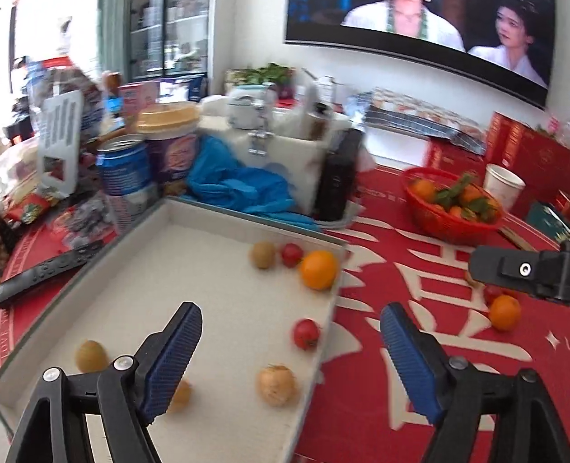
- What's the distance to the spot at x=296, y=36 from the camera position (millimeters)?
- 1541 mm
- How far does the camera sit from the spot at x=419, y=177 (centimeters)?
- 40 cm
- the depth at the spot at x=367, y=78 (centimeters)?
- 162 cm
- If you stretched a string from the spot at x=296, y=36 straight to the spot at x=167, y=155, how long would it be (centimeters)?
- 177 cm
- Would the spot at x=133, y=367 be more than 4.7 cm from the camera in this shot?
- yes
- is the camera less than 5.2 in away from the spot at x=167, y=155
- no
